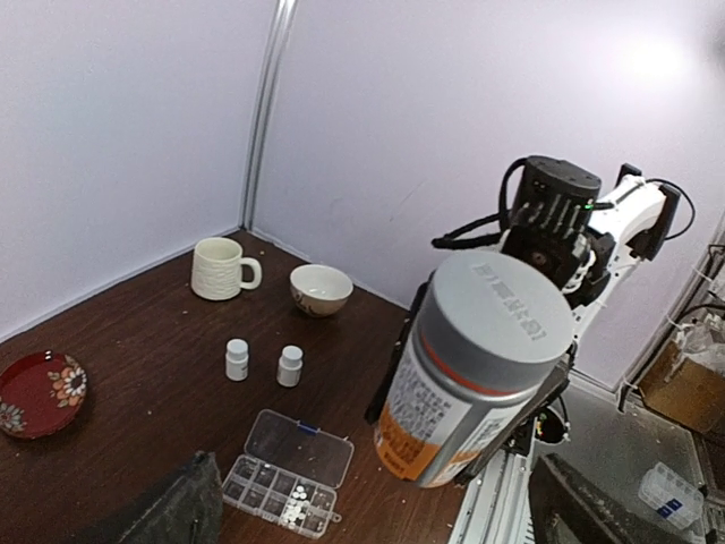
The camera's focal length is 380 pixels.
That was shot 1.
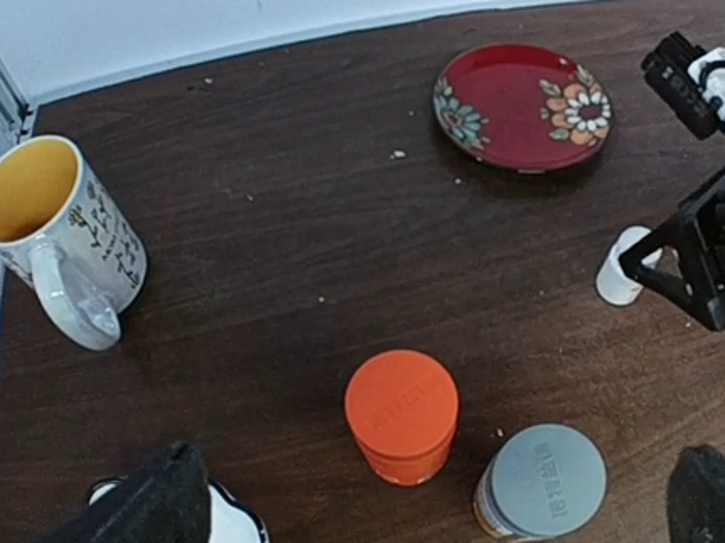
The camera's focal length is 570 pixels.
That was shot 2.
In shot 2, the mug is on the left.
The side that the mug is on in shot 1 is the left.
